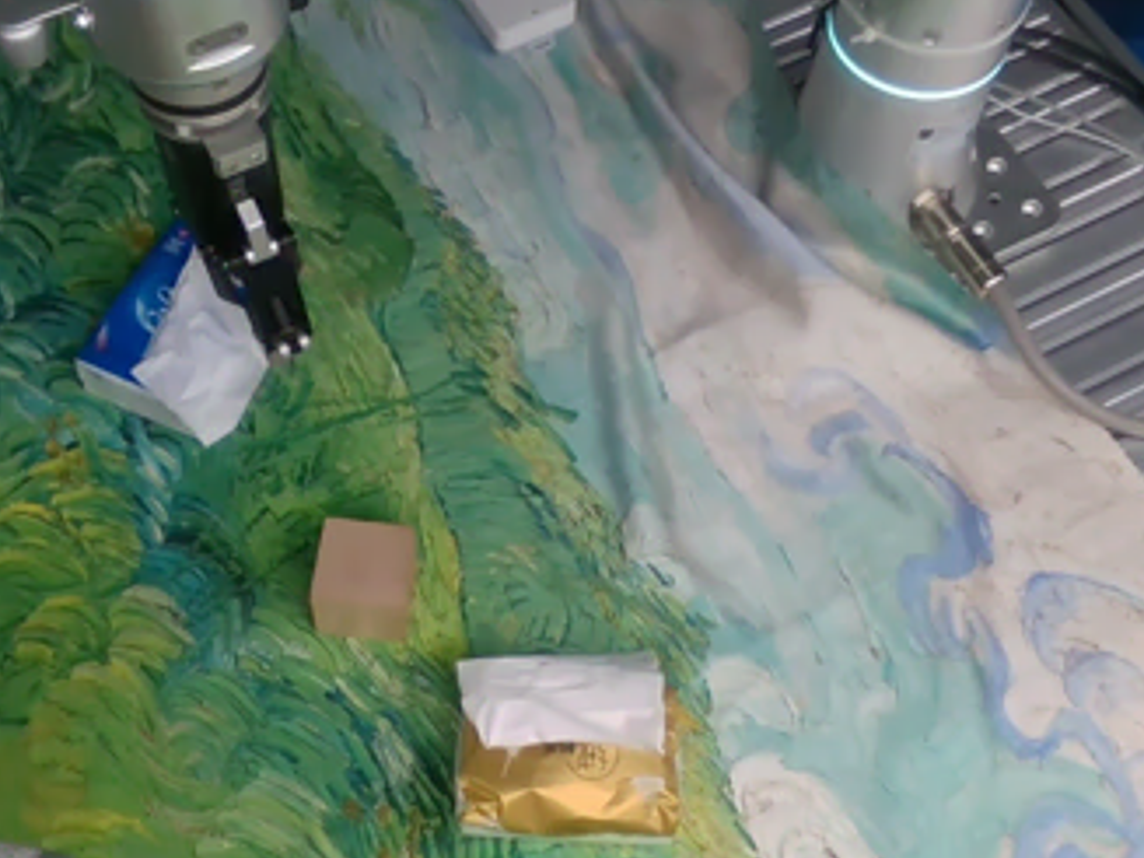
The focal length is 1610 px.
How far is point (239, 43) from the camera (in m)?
0.734
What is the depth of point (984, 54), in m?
1.053
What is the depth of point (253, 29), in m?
0.735
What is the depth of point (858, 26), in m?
1.062
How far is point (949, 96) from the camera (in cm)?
108.0
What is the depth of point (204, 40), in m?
0.720
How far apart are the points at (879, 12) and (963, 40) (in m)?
0.056
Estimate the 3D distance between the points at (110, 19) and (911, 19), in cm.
54.2
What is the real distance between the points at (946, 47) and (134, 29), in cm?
55.9
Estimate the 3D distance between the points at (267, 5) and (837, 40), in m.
0.498
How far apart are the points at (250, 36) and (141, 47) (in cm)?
4.9
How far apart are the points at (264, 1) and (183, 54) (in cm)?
4.4
